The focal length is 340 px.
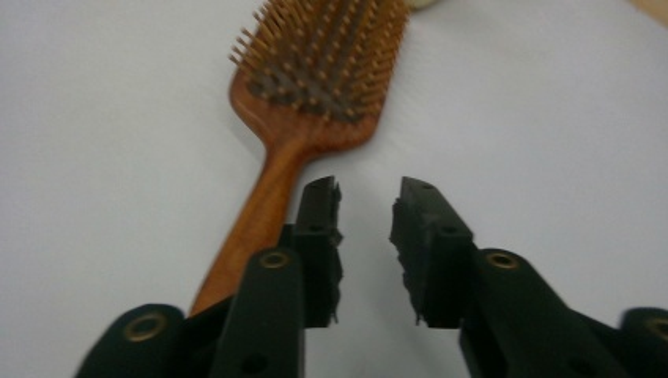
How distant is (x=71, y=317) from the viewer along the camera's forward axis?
0.466 ft

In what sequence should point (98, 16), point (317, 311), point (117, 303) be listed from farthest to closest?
point (98, 16) > point (117, 303) > point (317, 311)

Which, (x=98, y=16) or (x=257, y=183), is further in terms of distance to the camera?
(x=98, y=16)

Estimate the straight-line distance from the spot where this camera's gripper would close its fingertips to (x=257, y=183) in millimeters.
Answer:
68

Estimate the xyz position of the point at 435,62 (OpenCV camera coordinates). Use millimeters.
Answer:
(68, -84, 227)

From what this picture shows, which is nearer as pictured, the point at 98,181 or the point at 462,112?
the point at 98,181

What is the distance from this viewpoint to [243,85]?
179 mm

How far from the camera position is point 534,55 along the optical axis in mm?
243

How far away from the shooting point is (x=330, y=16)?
184mm

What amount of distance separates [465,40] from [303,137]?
0.150 meters

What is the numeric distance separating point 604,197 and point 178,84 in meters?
0.258

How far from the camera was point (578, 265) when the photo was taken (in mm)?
185

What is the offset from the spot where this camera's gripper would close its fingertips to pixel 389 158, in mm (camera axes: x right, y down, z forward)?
(23, -24, 81)

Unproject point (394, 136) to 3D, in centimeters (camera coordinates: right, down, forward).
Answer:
(3.6, -3.0, 20.0)

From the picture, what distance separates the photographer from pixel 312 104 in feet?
0.568

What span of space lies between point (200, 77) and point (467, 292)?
18.2 cm

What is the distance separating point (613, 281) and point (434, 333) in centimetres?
10.9

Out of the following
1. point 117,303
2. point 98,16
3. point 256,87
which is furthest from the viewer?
point 98,16

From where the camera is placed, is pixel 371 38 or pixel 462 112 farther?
pixel 462 112

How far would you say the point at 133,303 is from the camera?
0.147 metres

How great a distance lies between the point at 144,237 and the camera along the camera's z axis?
158mm

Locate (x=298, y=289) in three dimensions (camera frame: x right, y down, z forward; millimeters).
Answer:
(-7, 19, 64)

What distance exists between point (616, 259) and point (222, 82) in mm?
243

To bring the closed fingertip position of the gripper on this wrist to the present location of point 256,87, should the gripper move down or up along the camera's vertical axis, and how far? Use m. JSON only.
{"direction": "up", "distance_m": 0.059}

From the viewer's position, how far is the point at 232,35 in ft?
0.691

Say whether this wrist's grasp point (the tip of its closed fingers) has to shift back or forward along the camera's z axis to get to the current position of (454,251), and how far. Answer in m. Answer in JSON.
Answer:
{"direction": "back", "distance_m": 0.037}

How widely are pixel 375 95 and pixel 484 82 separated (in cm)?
9.0
